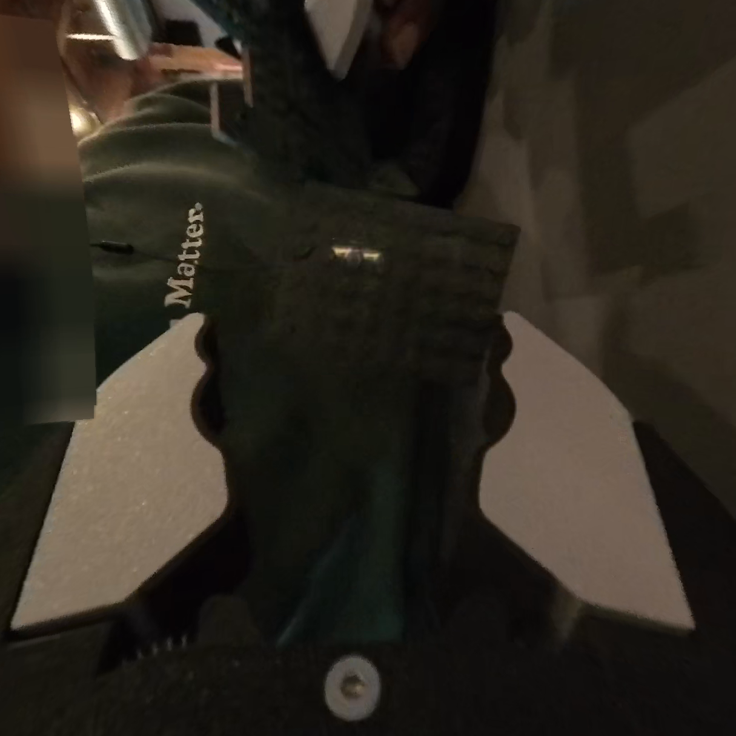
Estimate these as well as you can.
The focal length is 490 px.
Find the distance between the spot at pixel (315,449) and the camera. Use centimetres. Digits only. 29.3
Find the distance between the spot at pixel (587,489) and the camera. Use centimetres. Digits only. 7.8
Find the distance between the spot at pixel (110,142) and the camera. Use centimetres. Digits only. 38.1
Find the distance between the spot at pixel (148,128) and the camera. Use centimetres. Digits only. 38.4
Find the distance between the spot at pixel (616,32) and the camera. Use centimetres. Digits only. 14.2
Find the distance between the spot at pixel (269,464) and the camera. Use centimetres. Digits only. 28.2
